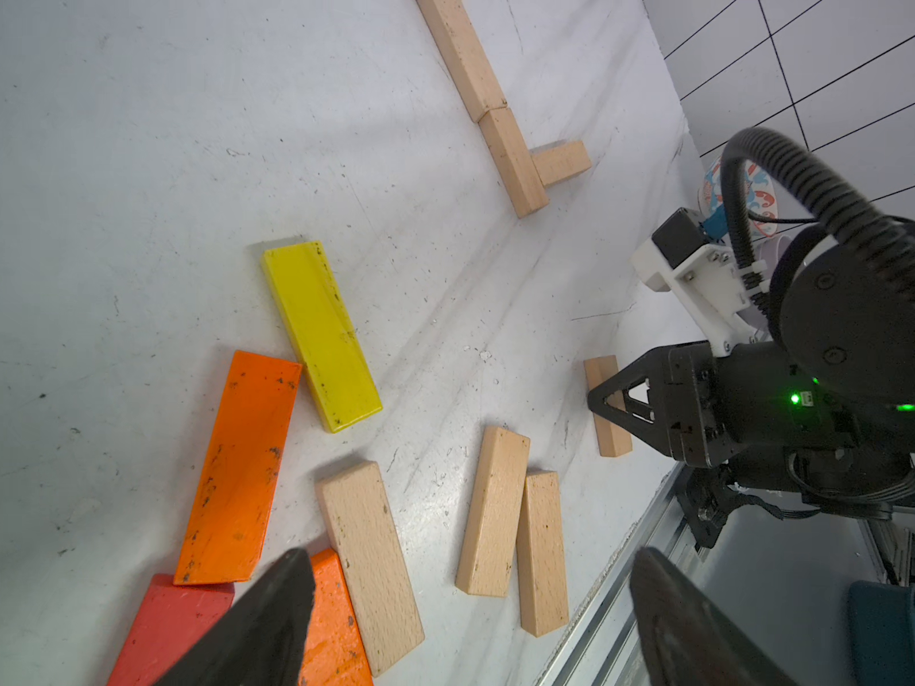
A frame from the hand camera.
Query: Tell me how much farther the gripper must advance to line up with the yellow block @ <297, 266>. Answer in mm. Digits only.
Result: 125
Query: how far the orange block @ <228, 524> from gripper fingers
Answer in mm. Digits only.
Result: 118
Query: What's the spacing between the jaw tips and the red block @ <182, 611> (mm)? Digits only.
Result: 127
Query: What side-to-side motion aligns the claw with the yellow block @ <297, 266> (mm)? Digits only. Positive means left.
Result: 82
